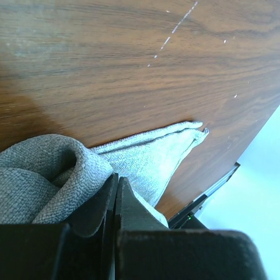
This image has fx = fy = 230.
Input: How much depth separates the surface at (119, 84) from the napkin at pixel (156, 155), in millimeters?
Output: approximately 75mm
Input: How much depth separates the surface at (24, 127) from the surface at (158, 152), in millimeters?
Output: approximately 98mm
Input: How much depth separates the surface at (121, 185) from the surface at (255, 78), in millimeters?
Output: approximately 136mm
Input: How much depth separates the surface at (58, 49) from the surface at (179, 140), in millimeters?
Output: approximately 123mm
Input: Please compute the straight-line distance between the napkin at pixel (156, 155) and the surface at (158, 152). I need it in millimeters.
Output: approximately 3mm
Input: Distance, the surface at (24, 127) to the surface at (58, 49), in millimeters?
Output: approximately 31mm
